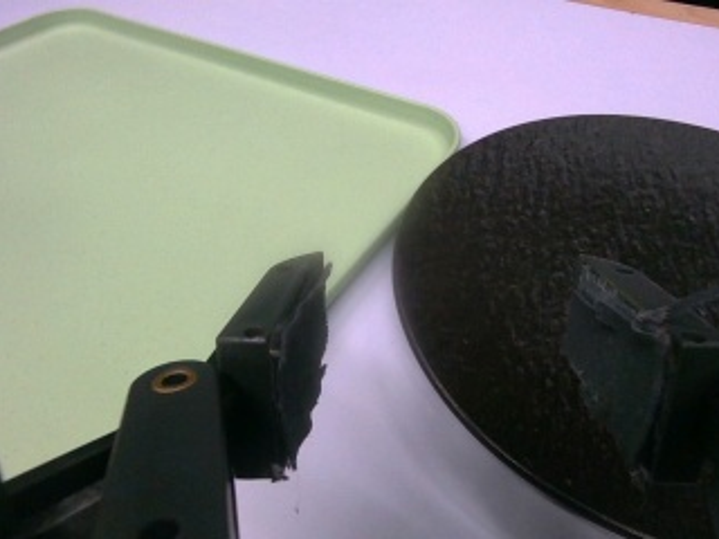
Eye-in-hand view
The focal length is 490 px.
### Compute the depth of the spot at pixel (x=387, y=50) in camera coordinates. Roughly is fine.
36cm.

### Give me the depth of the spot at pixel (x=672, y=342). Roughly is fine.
7cm.

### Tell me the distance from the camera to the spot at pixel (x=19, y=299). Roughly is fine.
23cm.

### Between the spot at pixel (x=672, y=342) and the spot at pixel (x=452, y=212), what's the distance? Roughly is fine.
14cm.

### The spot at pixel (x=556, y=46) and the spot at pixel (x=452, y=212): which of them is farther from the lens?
The spot at pixel (x=556, y=46).

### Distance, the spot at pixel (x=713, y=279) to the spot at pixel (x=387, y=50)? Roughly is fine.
28cm.

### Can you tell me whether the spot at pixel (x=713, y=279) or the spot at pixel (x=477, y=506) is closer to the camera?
The spot at pixel (x=477, y=506).

